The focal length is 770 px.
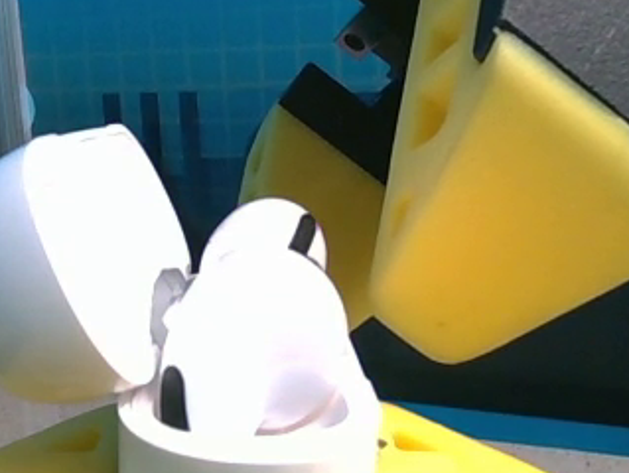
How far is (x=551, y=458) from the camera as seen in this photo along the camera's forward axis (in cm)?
66.1

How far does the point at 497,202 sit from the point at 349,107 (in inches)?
4.17

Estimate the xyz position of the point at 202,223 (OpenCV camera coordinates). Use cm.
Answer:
(-11.5, -1.3, 77.8)

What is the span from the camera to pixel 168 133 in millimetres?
760

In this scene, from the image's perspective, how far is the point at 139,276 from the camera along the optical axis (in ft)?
0.223

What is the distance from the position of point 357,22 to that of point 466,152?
0.370 feet

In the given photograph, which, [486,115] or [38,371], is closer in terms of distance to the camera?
[38,371]

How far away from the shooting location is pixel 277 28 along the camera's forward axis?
2.308 feet

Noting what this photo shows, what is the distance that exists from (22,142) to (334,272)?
0.686 meters

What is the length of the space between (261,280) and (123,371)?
0.013 m

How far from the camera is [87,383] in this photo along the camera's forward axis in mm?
62

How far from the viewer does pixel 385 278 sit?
99mm

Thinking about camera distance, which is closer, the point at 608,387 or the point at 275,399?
the point at 275,399

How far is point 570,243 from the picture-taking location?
9.3 cm

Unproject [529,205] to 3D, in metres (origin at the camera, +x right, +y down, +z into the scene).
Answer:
(0.025, -0.004, 0.092)

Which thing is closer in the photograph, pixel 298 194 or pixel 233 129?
pixel 298 194

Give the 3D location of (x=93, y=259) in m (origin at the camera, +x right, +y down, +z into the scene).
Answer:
(-0.018, 0.002, 0.063)

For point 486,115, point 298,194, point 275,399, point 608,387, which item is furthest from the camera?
point 608,387

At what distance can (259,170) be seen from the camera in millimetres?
186

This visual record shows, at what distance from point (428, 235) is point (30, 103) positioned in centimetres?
77.3

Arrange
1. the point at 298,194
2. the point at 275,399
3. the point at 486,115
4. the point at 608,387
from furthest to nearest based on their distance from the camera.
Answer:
1. the point at 608,387
2. the point at 298,194
3. the point at 486,115
4. the point at 275,399

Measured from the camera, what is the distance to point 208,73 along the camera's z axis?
2.401 feet
